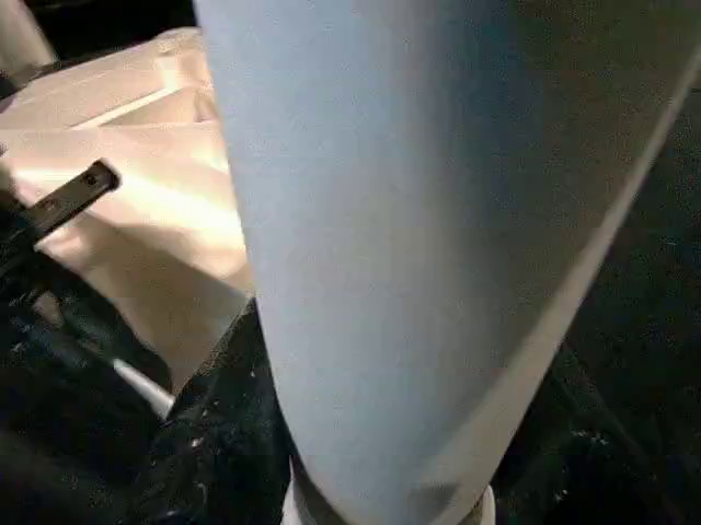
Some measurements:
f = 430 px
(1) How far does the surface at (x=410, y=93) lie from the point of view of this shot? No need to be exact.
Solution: around 4cm
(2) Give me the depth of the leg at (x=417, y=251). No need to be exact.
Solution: around 5cm
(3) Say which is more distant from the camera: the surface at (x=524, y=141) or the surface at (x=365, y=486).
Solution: the surface at (x=365, y=486)
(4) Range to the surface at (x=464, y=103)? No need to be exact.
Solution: around 4cm
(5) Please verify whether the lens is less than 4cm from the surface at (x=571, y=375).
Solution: no
